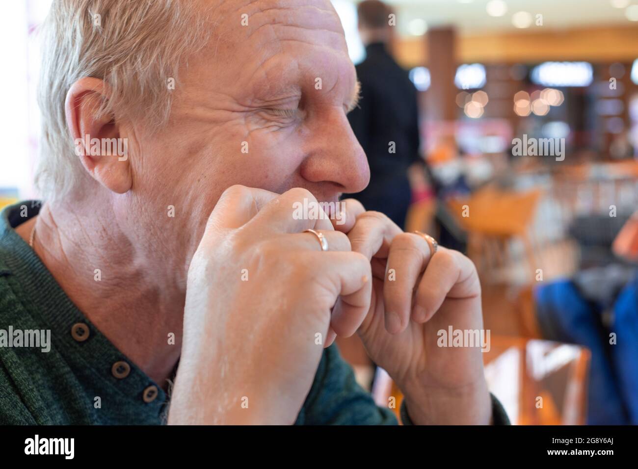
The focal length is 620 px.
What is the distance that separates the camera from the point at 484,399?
0.92 meters

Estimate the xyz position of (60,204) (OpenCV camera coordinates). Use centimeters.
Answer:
(-37, -4, 88)

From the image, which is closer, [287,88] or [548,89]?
[287,88]

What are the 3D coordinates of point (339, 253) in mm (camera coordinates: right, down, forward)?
(20, 19, 593)

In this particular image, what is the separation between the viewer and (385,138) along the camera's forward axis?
66.3 inches

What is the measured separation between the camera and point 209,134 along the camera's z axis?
75 centimetres

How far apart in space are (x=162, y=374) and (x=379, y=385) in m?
0.82

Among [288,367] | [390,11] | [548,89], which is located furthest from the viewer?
[548,89]

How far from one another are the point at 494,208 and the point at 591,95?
11.2m

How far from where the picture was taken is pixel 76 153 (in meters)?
0.79

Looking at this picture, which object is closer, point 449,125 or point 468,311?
point 468,311

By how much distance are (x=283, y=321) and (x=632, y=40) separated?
14.7m

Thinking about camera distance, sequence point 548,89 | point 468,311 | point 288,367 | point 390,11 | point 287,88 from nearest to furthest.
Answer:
1. point 288,367
2. point 287,88
3. point 468,311
4. point 390,11
5. point 548,89

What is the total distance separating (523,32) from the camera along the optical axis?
516 inches

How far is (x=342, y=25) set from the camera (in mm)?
796

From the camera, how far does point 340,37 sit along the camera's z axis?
2.56 feet

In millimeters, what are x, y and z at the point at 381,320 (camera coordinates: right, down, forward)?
(93, 127, 915)

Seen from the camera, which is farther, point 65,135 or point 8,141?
point 8,141

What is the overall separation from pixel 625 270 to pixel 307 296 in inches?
103

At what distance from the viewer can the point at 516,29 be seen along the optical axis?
42.1ft

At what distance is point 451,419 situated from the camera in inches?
35.8

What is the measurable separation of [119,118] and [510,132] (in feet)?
42.3

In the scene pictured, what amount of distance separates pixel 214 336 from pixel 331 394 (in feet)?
1.77
